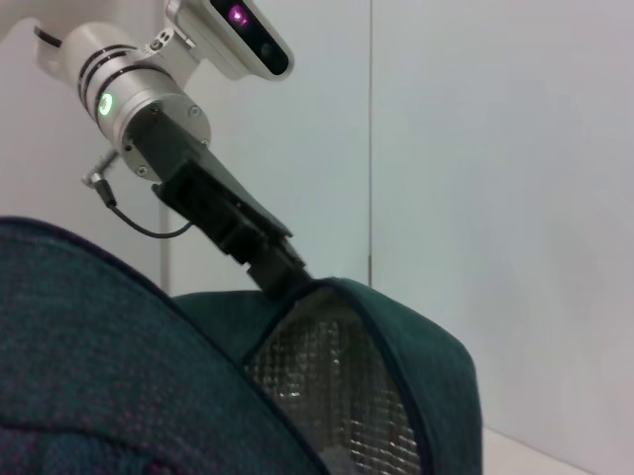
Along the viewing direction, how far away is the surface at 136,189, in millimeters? 1287 mm
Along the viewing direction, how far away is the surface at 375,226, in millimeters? 653 mm
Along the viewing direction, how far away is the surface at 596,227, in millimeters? 453 mm
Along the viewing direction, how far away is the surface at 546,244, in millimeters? 487 mm
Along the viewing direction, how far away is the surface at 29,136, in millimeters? 1208 mm
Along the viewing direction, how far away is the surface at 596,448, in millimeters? 473 mm
